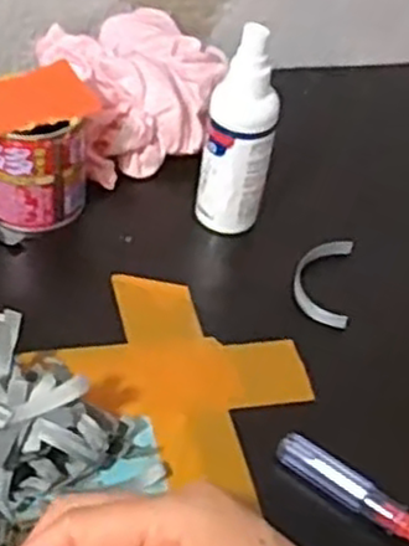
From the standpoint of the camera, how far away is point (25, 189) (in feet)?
1.627

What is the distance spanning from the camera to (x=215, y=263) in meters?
0.550

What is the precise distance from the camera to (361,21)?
2.176ft

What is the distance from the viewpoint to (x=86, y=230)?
22.18 inches

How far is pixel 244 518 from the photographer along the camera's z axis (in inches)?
10.55

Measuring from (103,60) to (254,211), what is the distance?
0.140 meters

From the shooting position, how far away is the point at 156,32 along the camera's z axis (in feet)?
1.964

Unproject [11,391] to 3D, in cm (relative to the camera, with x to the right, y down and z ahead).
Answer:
(-9.0, 5.5, 39.3)

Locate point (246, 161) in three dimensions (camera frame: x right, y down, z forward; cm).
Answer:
(2.4, -6.3, 49.5)

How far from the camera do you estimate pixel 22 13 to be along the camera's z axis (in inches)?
23.74

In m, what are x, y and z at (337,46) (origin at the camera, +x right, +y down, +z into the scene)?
(0.102, -0.174, 0.673)

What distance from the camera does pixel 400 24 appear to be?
67.3cm

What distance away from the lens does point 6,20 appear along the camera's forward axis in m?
0.603
